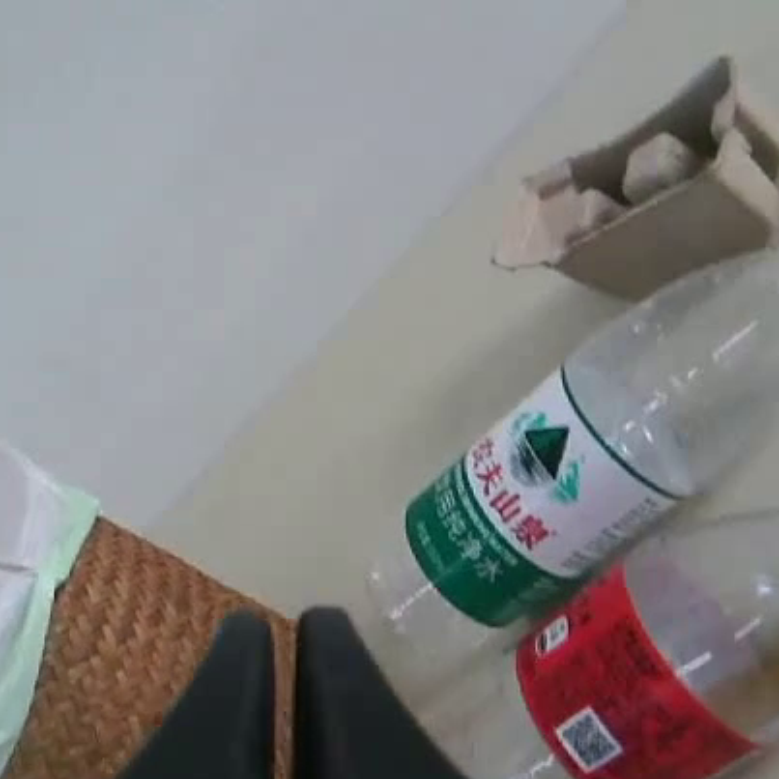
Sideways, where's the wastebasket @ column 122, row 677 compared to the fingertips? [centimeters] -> left: 6.3 centimeters
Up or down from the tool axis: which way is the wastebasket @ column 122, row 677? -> down
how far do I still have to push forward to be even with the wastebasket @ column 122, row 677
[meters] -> approximately 0.236 meters
